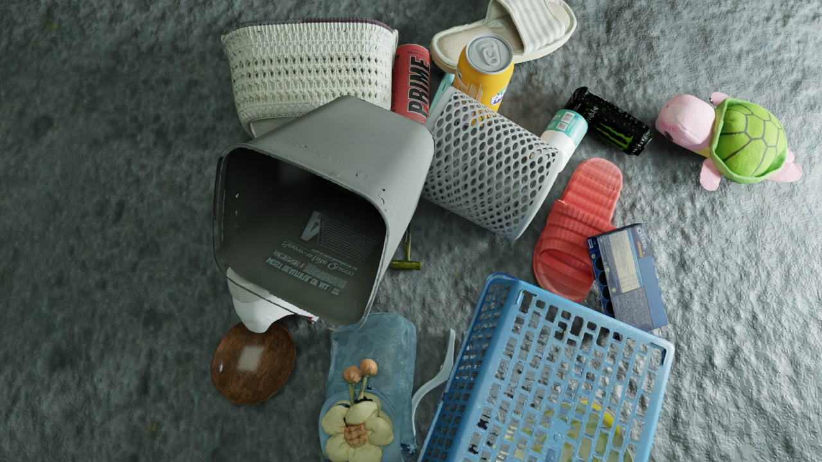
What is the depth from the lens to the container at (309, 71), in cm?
84.4
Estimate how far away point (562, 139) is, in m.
0.877
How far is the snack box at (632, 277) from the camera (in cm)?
82.1
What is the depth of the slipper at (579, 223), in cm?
86.1
